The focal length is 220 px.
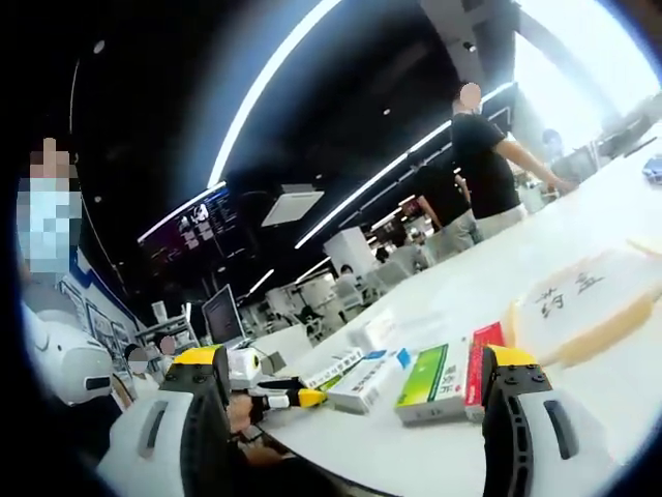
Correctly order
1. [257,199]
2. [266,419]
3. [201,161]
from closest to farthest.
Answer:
[266,419] < [201,161] < [257,199]

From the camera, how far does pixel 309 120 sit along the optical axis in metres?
2.373

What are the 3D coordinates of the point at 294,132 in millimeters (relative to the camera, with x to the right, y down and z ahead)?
(-739, -1522, 2427)

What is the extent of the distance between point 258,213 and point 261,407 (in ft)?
12.102

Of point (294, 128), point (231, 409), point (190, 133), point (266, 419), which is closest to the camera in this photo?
point (231, 409)

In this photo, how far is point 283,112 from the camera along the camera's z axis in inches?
80.93

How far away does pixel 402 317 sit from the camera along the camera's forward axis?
0.612 metres

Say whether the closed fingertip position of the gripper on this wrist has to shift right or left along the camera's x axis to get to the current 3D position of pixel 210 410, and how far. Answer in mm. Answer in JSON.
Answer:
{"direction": "left", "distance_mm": 59}

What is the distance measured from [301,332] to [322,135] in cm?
253.7

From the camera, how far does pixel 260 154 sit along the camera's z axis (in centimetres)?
246.2

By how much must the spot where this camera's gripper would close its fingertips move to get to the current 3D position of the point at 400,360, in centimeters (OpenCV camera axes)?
(6.7, 12.1, 18.9)

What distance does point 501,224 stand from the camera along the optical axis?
39.48 inches

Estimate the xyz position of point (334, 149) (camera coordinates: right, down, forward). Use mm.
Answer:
(-274, -1579, 3133)

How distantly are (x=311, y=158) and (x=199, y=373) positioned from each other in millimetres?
3391

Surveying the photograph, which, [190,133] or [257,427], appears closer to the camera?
[257,427]

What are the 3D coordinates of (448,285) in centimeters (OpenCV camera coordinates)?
(31.4, 11.0, 66.3)

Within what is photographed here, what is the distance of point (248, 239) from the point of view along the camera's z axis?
0.927m

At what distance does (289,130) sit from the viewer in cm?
237.1

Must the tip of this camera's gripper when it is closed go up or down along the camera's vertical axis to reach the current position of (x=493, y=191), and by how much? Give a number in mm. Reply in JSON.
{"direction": "up", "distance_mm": 382}

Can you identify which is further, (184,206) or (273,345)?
(273,345)

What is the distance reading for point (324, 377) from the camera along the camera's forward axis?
0.319m

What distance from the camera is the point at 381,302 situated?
1049 millimetres

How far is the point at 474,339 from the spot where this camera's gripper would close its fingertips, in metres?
0.191

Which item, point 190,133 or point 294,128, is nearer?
point 190,133

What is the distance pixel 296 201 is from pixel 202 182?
1.647 m

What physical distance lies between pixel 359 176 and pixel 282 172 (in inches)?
65.22

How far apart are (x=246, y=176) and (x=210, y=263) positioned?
88.15 inches
